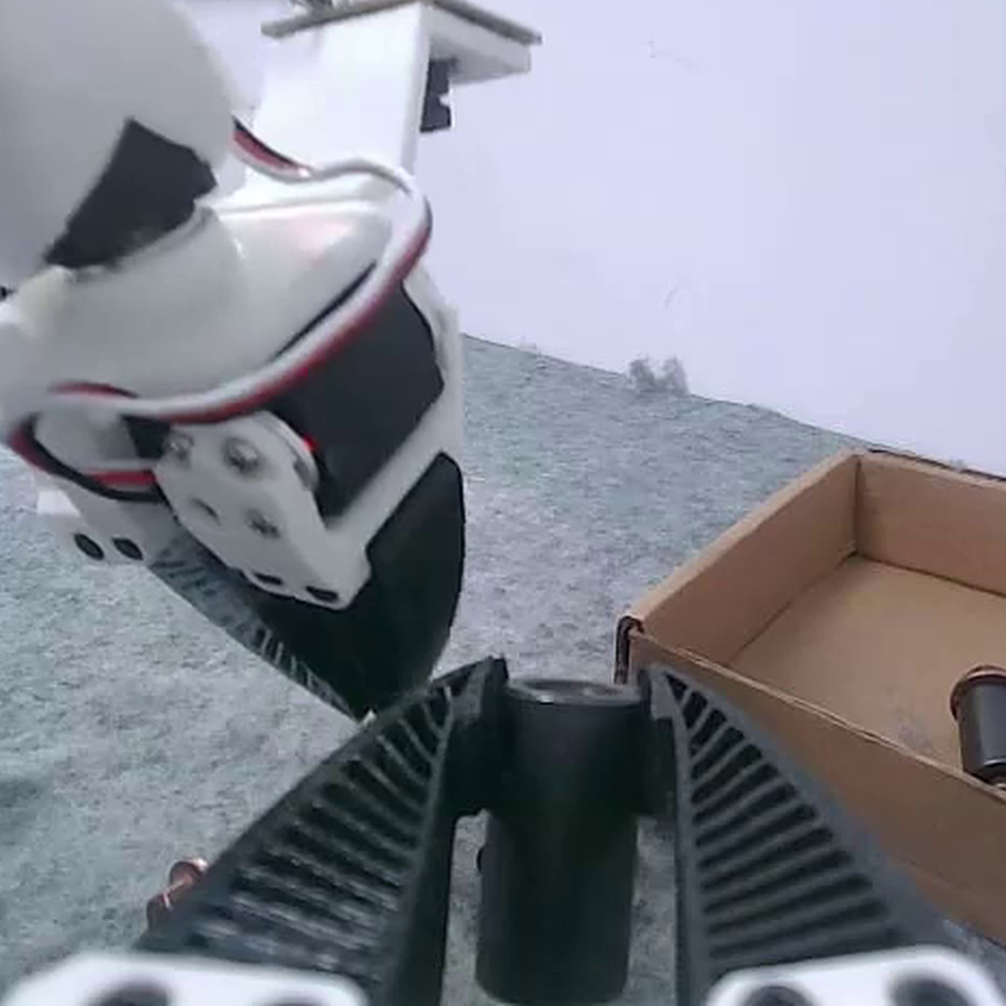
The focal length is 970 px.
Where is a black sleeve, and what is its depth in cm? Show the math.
Position in the image: (556, 834)
Endpoints: (487, 831), (636, 855)
Apparent size = sqrt((636 - 487)**2 + (855 - 831)**2) = 151 px
Physical size ~ 1.9 cm
Distance from the camera = focal length * physical size / apparent size = 970 * 1.9 / 151 = 12.2 cm
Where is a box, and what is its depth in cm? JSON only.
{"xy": [778, 584], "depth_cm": 31.9}
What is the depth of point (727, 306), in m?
0.529
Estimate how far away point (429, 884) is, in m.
0.093
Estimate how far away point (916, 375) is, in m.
0.477
